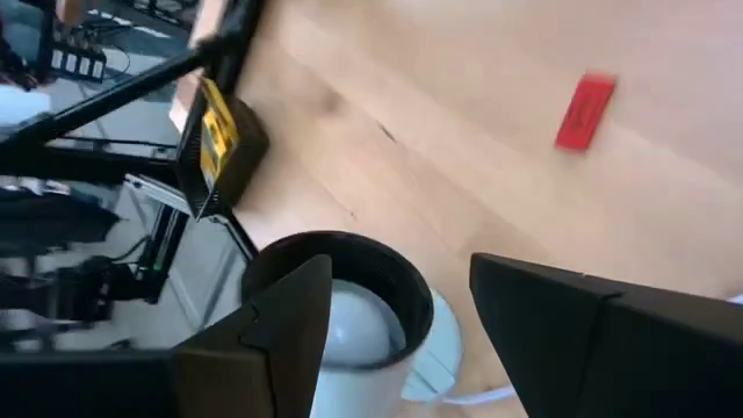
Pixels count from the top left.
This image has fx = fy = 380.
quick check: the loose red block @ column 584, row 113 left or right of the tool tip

I'd say right.

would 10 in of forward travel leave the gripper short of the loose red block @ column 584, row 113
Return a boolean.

false

